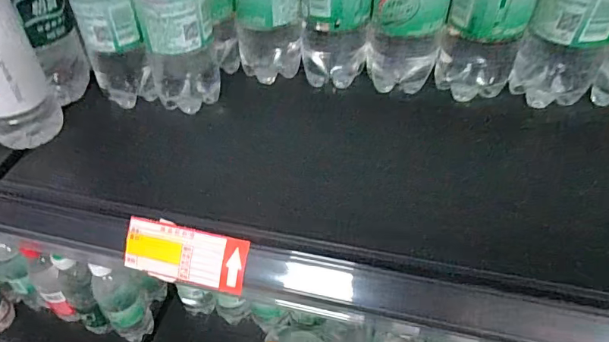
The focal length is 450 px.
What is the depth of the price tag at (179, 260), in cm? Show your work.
Edge pixels: (125, 242), (245, 267)
True span ≈ 8.8 cm
Span in pixels = √((245 − 125)² + (267 − 242)²) = 123 px
Depth = focal length × true span ÷ span in pixels = 450 × 8.8 ÷ 123 = 32.2 cm
